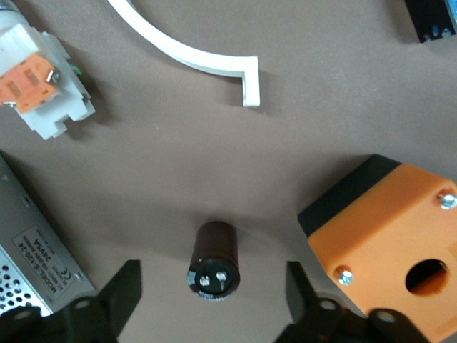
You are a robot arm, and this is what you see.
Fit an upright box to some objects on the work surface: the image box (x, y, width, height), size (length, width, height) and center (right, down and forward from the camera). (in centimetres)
black cylindrical capacitor: [187, 222, 53, 79]; [2.8, 2.8, 4.7]; [-0.8, 5.3, 17.4] cm

